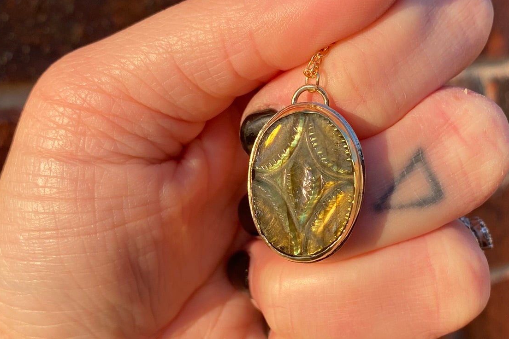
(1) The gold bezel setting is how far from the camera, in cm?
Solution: about 12.4 centimetres
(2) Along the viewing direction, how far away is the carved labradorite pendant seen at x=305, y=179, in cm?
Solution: about 12.8 centimetres
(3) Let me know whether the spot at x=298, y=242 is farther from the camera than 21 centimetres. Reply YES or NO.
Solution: NO
